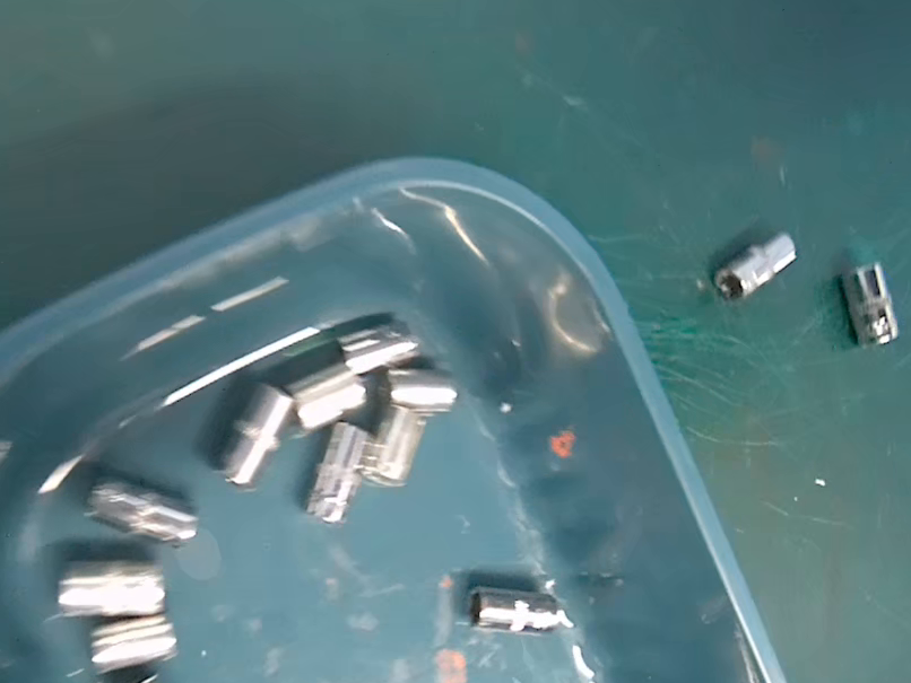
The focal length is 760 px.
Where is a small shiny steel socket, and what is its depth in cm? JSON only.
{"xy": [103, 587], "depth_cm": 19.0}
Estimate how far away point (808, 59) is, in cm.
26.5
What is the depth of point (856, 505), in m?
0.270
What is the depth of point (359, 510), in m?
0.213
